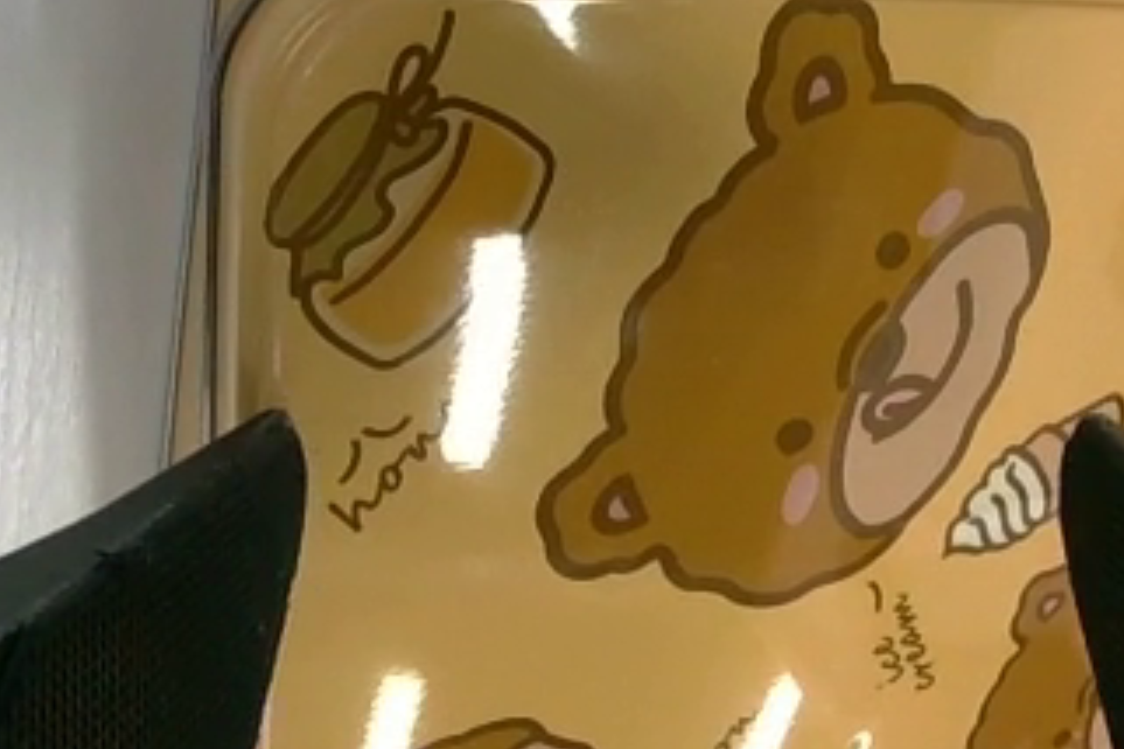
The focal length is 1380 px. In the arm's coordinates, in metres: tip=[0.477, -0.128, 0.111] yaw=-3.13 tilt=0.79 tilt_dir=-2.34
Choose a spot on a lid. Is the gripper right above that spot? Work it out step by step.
Lid: at (688, 278)
Where the gripper would land: (554, 371)
Gap right in the image ≈ 0.018 m
Gap up in the image ≈ 0.009 m
Image right, in the arm's axes = (cos(yaw), sin(yaw)) = (cos(-3.13), sin(-3.13)) = (-1.000, -0.012)
Image up, in the arm's axes = (-sin(yaw), cos(yaw)) = (0.012, -1.000)
Move = gap right × image right + gap up × image up = 0.018 × (-1.000, -0.012) + 0.009 × (0.012, -1.000) = (-0.018, -0.009) m
New position = tip + move = (0.477, -0.128) + (-0.018, -0.009) = (0.459, -0.137) m
Length of the move = √((-0.018)² + (-0.009)²) = 0.02012 m
Lined up (within 0.02 m)? 0.02012 ≥ 0.02, so no
